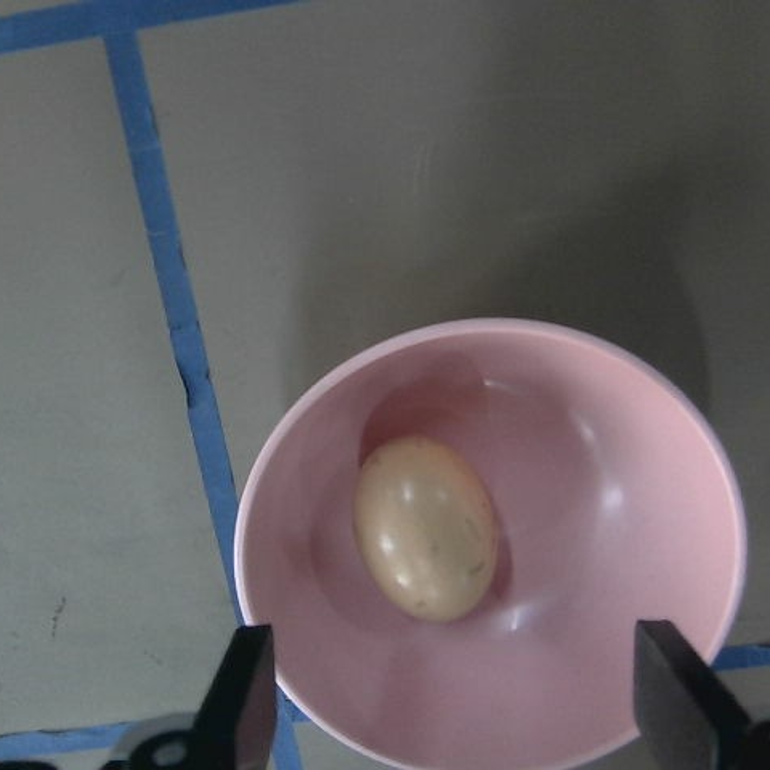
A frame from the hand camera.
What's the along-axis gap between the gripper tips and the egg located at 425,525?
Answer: 5.4 cm
